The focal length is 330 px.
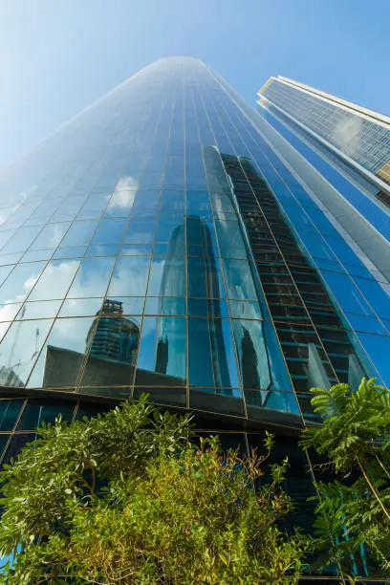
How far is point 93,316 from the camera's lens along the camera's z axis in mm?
15117

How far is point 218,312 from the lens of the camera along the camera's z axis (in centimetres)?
1525

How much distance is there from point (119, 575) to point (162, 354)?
9.13 m

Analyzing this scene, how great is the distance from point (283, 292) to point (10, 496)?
13730 mm

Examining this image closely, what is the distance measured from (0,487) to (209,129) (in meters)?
36.2

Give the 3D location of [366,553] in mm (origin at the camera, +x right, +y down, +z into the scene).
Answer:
(4511, 6874, 8688)

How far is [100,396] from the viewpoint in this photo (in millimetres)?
12242

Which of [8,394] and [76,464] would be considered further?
[8,394]

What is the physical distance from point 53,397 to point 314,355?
422 inches

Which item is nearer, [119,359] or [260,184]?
[119,359]

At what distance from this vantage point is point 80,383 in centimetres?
1265

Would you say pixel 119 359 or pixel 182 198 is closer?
pixel 119 359

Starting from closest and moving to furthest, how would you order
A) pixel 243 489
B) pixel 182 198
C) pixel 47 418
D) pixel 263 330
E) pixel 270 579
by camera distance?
pixel 270 579, pixel 243 489, pixel 47 418, pixel 263 330, pixel 182 198

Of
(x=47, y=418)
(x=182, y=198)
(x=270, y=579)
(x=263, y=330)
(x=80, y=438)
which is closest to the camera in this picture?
(x=270, y=579)

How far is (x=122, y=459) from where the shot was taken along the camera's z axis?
7598 millimetres

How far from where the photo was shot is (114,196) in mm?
23641

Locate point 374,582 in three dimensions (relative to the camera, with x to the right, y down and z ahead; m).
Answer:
(4.68, 7.57, 8.62)

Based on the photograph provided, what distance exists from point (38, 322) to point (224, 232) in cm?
1126

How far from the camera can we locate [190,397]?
12281 millimetres

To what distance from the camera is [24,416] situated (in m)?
12.0

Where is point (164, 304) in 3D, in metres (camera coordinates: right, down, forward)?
(-1.41, 0.56, 15.52)

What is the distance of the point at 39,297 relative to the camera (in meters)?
16.6

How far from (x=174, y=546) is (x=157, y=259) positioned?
46.7ft
